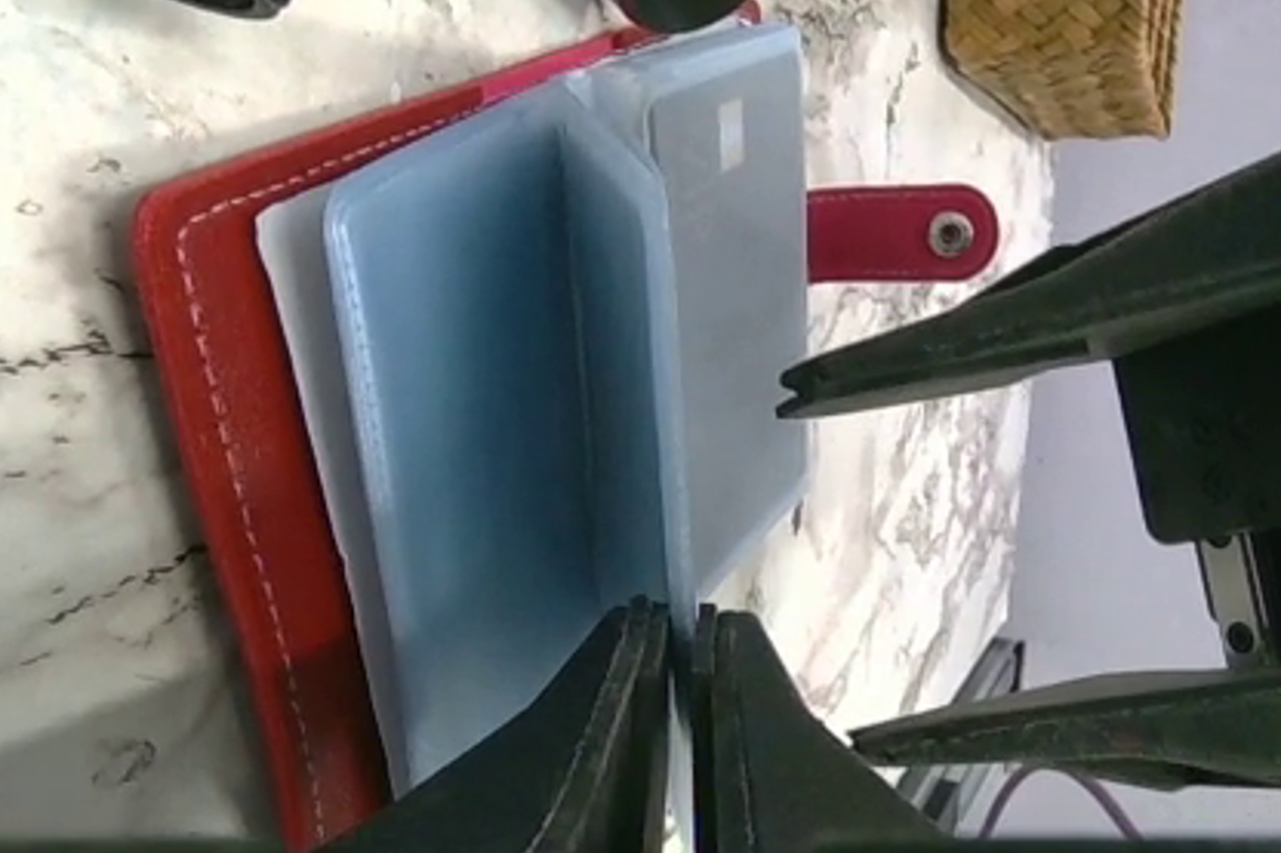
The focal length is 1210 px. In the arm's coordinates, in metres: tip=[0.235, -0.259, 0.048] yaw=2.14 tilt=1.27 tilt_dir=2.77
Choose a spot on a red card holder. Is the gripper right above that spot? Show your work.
Red card holder: pixel (204, 284)
Spot straight below the gripper: (513, 610)
Error right in the picture ≈ -0.039 m
Error up in the picture ≈ 0.046 m
Picture right, in the arm's axes = (cos(yaw), sin(yaw)) = (cos(2.14), sin(2.14)) = (-0.539, 0.842)
Picture up, in the arm's axes = (-sin(yaw), cos(yaw)) = (-0.842, -0.539)
Move = error right * picture right + error up * picture up = -0.039 * (-0.539, 0.842) + 0.046 * (-0.842, -0.539) = (-0.018, -0.058) m
Goal = tip + move = (0.235, -0.259) + (-0.018, -0.058) = (0.217, -0.317) m
Distance to move = sqrt((-0.018)^2 + (-0.058)^2) = 0.061 m
Lined up (within 0.02 m)? 0.061 >= 0.02, so no
